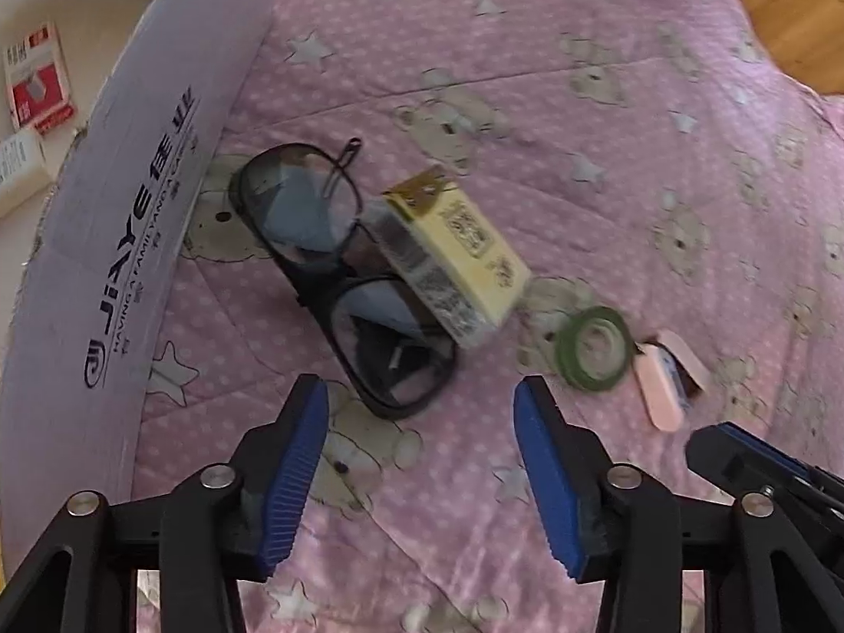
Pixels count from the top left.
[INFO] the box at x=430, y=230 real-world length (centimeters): 7.3
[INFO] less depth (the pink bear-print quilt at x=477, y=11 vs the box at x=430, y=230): box
